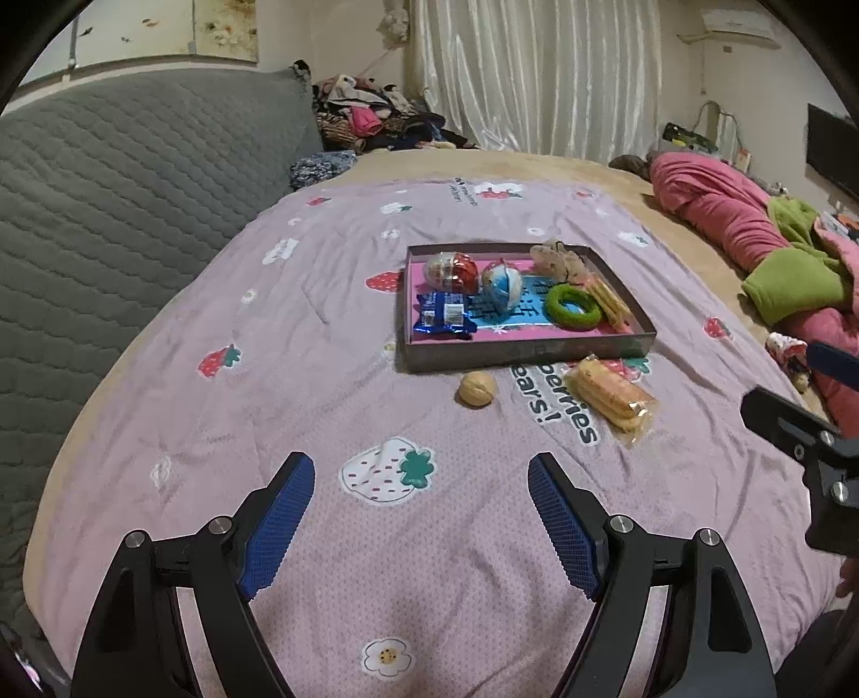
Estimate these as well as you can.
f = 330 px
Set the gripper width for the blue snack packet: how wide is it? 57 mm
